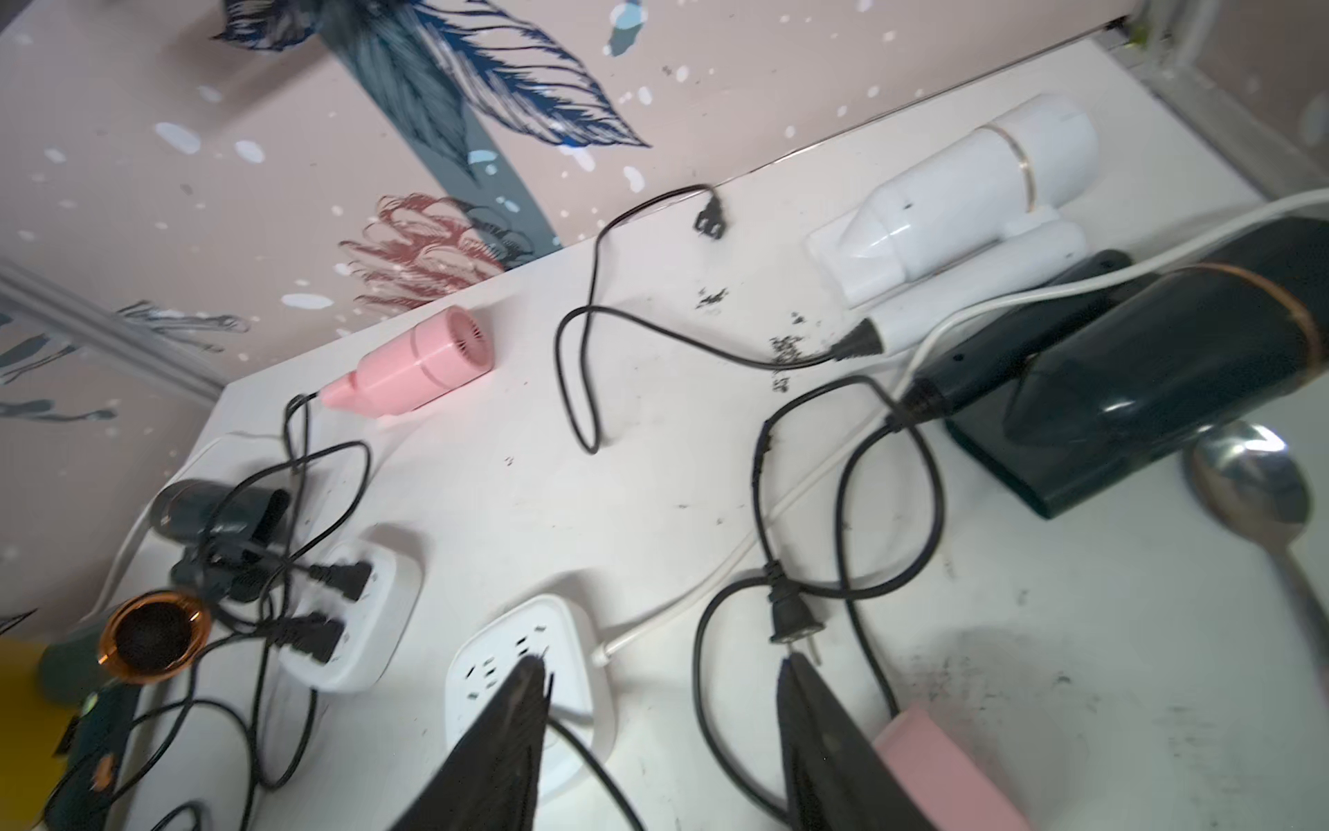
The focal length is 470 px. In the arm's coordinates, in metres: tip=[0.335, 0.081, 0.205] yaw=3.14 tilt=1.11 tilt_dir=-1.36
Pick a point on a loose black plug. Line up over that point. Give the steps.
Loose black plug: at (788, 622)
Spot straight below the gripper: (809, 723)
Gap right in the picture ≈ -0.001 m
Gap up in the picture ≈ 0.042 m
Picture right, in the arm's axes = (cos(yaw), sin(yaw)) = (cos(3.14), sin(3.14)) = (-1.000, 0.002)
Picture up, in the arm's axes = (-sin(yaw), cos(yaw)) = (-0.002, -1.000)
Move = gap right · picture right + gap up · picture up = -0.001 · (-1.000, 0.002) + 0.042 · (-0.002, -1.000) = (0.001, -0.042) m
New position = tip + move = (0.335, 0.081) + (0.001, -0.042) = (0.336, 0.039) m
Length of the move = √(0.001² + (-0.042)²) = 0.042 m
Lined up to begin with (within 0.02 m)? 0.042 ≥ 0.02, so no
